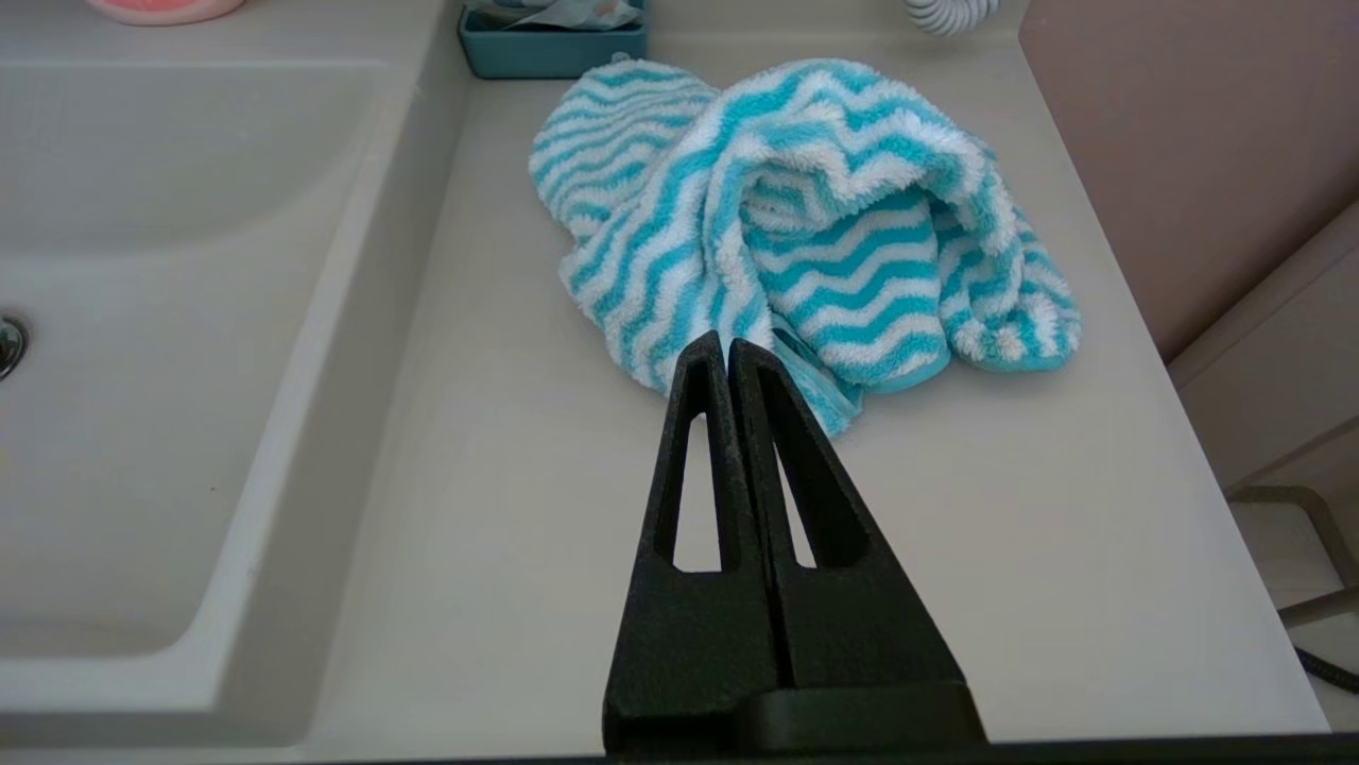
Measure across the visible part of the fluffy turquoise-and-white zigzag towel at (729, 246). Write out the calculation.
True size: about 18.2 cm
Edge pixels: (572, 295), (996, 165)
Size in pixels = sqrt((996 - 572)^2 + (295 - 165)^2) = 443 px
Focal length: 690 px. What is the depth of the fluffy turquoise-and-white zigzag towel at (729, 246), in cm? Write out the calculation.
Distance = focal length * true size / size in pixels = 690 * 18.2 / 443 = 28.3 cm
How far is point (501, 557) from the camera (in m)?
0.28
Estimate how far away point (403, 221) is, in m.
0.33
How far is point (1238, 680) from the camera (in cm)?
25.1
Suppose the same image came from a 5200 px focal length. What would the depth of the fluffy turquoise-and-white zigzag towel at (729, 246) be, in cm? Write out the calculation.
Distance = focal length * true size / size in pixels = 5200 * 18.2 / 443 = 213.6 cm
